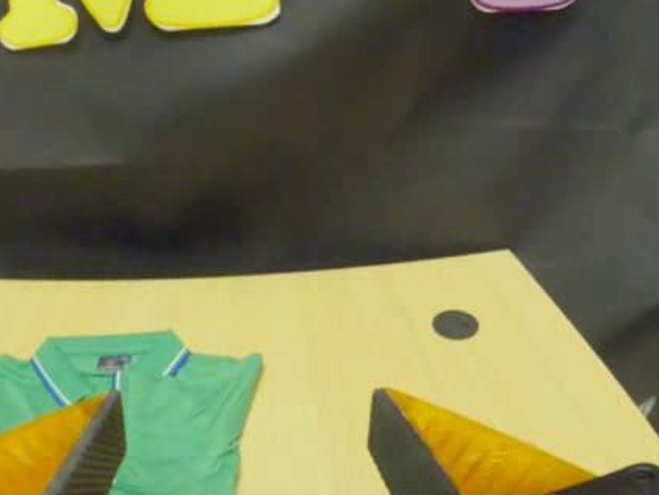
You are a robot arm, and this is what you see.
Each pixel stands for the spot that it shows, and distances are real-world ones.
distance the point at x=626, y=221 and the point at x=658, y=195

62 mm

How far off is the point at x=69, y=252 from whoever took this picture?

642 mm

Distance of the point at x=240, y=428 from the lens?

424 mm

